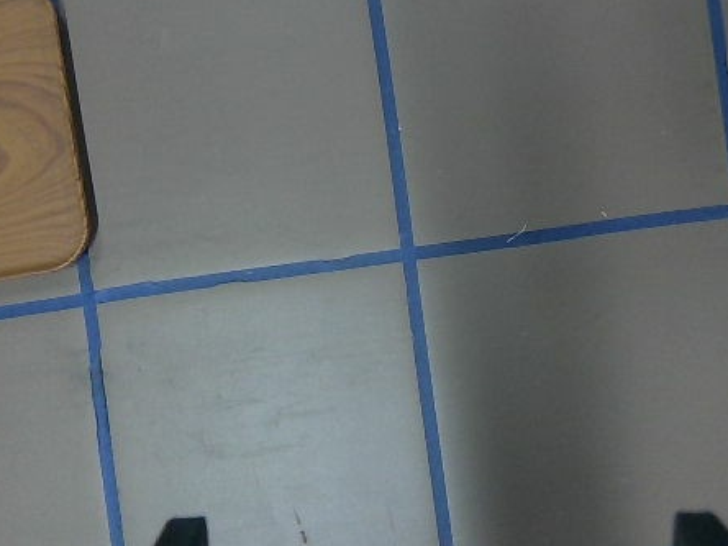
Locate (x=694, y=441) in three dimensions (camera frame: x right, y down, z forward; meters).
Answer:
(0.236, 0.121, 0.540)

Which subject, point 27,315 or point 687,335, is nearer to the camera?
point 687,335

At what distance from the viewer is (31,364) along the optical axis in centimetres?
57.5

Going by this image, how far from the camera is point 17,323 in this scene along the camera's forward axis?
57.6 cm

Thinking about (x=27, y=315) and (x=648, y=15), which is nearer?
(x=648, y=15)

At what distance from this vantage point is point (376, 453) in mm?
557

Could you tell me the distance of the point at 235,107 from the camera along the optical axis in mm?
563

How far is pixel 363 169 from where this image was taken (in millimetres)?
557

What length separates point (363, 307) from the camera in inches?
21.93

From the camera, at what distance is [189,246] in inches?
22.29

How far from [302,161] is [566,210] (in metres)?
0.196

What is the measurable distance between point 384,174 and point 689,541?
1.432 feet

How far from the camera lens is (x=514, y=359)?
1.802 ft

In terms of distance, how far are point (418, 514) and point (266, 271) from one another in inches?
8.23

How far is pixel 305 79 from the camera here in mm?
560

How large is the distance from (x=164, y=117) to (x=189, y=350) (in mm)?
175

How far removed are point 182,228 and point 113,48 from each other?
146 millimetres

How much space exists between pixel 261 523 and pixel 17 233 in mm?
282

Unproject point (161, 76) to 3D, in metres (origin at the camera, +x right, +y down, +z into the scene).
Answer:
(-0.151, -0.147, 0.567)

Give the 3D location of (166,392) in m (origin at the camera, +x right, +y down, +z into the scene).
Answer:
(-0.146, 0.089, 0.568)
